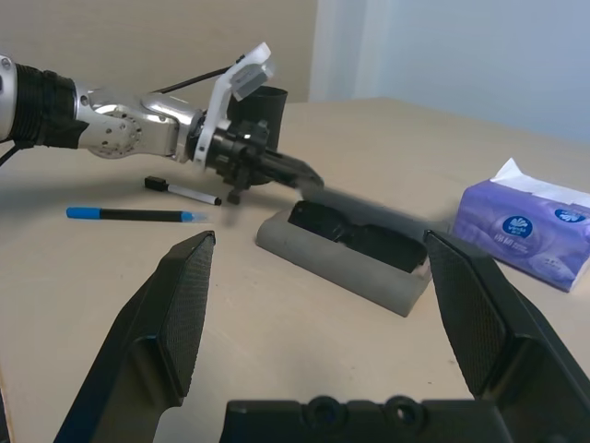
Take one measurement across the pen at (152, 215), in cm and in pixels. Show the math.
Real span ≈ 14.5 cm
Opposite edges: (66, 212), (205, 217)
Span in pixels = √((205 - 66)² + (217 - 212)²) = 139 px
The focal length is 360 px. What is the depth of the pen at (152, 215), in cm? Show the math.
Depth = focal length · real span / span in pixels = 360 · 14.5 / 139 = 37.6 cm
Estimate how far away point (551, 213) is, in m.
0.335
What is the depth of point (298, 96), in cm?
119.7
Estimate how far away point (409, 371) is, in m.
0.255
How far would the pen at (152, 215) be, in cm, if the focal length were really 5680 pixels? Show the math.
Depth = focal length · real span / span in pixels = 5680 · 14.5 / 139 = 592.5 cm
